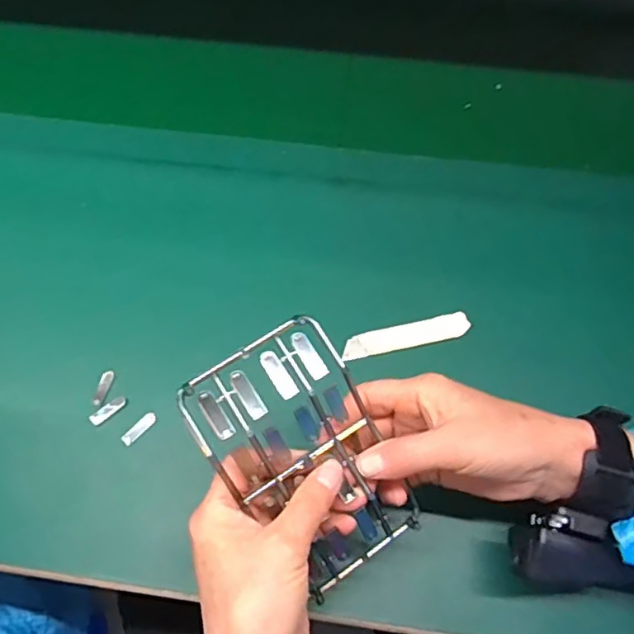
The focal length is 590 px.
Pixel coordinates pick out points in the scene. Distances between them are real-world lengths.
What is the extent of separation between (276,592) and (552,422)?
177 mm

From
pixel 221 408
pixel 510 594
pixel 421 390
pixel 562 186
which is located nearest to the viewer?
pixel 221 408

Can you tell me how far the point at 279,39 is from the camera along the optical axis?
1.674 metres

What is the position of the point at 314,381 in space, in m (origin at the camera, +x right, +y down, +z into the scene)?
(-0.001, 0.036, 0.327)

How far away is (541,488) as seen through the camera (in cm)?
34.5

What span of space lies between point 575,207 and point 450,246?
119mm

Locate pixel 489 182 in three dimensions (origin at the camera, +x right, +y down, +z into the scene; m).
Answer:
(0.160, -0.125, 0.550)

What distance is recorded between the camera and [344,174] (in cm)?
55.6

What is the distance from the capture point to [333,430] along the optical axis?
0.343 m

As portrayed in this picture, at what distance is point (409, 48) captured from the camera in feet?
5.015

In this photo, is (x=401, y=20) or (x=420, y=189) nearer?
(x=420, y=189)

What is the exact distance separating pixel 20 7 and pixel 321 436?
1.851m

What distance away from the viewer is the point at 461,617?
39.8cm

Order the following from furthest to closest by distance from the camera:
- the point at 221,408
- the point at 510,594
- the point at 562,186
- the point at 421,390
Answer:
the point at 562,186 > the point at 510,594 > the point at 421,390 > the point at 221,408

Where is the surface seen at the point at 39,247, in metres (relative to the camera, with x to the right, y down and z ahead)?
(-0.244, -0.061, 0.519)

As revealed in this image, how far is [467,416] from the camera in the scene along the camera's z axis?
0.334 meters

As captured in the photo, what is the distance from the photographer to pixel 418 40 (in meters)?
1.501

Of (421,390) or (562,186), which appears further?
(562,186)

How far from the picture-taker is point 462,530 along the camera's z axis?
0.410m

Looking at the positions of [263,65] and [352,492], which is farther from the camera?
[263,65]

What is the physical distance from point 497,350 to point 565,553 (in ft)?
0.898

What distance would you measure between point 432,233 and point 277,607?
0.383m

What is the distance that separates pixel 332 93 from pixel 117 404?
1.253 feet
